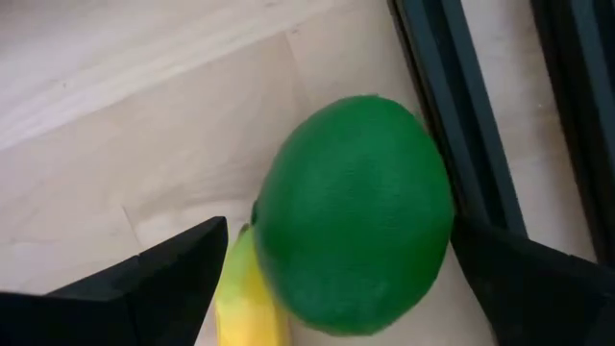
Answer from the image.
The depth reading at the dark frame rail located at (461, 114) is 0.120 meters.
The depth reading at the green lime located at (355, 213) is 0.089 meters.
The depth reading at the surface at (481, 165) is 0.123 meters.
